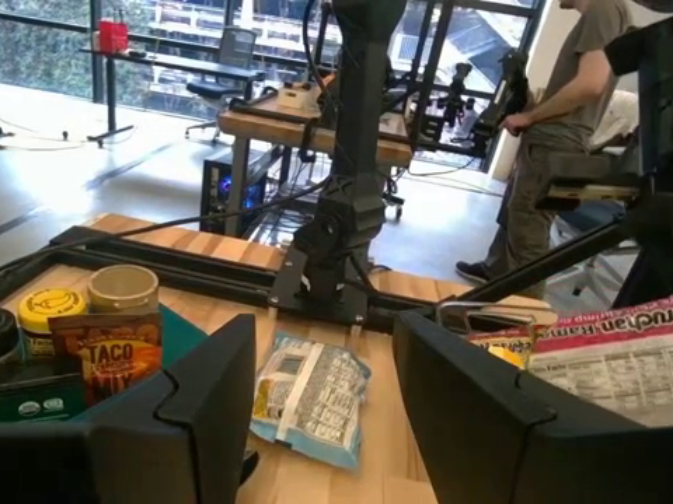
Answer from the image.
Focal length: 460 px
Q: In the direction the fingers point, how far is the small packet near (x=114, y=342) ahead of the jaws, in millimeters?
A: About 214 millimeters.
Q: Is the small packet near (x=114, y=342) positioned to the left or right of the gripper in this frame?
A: Left, no doubt.
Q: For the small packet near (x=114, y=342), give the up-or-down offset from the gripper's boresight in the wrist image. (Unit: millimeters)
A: About 130 millimeters down.
